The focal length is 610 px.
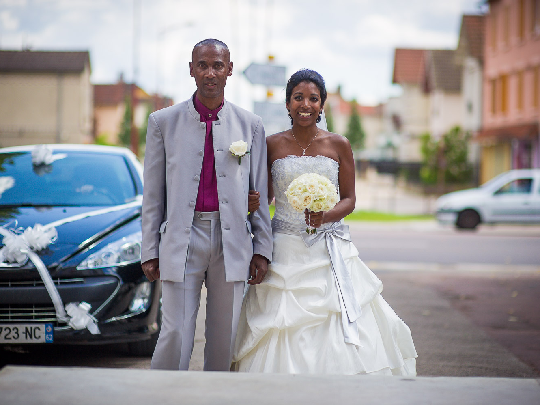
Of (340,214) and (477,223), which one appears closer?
(340,214)

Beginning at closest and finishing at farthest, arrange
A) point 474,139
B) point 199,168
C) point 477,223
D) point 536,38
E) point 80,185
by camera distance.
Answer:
point 199,168 → point 80,185 → point 477,223 → point 536,38 → point 474,139

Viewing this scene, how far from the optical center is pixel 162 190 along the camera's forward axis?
340 centimetres

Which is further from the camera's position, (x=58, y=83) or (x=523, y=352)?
(x=58, y=83)

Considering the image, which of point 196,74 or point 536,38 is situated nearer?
point 196,74

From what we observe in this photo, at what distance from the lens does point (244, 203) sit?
343 centimetres

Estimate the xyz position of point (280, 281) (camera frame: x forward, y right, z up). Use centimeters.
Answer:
(365, 6, -47)

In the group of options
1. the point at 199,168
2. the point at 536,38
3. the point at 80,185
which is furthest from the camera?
the point at 536,38

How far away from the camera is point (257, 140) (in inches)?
140

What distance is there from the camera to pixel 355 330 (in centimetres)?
356

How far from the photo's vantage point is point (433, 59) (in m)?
42.2

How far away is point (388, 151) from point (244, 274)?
181 feet

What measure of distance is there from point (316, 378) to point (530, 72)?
27.3 m

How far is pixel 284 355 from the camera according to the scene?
3493 millimetres

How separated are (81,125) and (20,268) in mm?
32147

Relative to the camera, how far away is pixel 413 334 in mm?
5961

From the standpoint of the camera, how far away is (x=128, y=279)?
4.39m

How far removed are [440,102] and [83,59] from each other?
909 inches

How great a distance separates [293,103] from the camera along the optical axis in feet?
12.3

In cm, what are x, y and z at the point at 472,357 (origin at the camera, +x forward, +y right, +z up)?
(519, 172, -132)

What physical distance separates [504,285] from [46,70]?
93.2ft

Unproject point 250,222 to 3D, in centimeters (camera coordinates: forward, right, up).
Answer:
(352, -11, -12)

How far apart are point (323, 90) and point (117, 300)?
6.73ft
